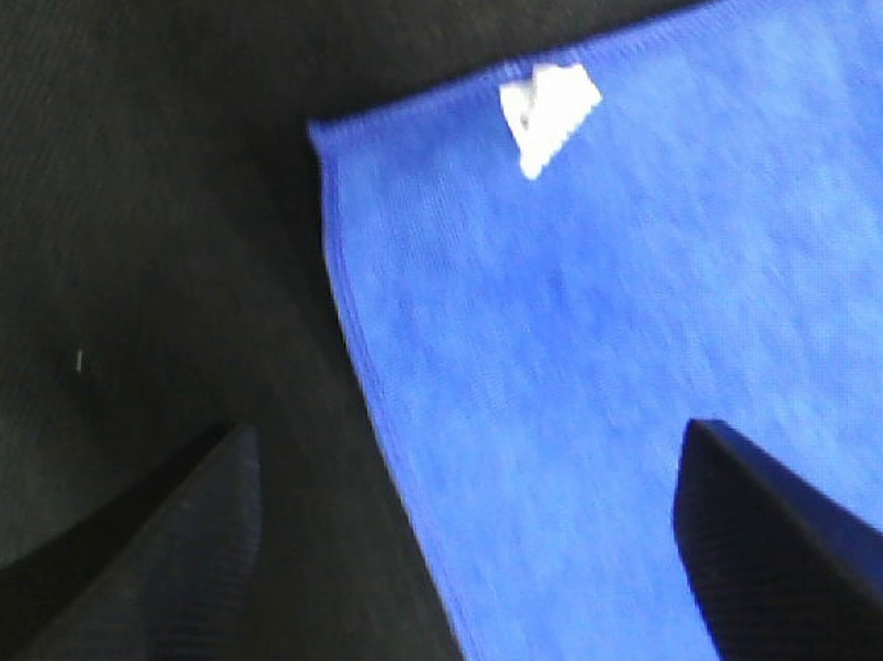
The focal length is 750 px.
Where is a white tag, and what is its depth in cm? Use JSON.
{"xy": [544, 107], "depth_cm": 20.0}
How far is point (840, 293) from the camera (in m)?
0.227
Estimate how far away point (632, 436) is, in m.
0.212
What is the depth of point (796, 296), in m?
0.224
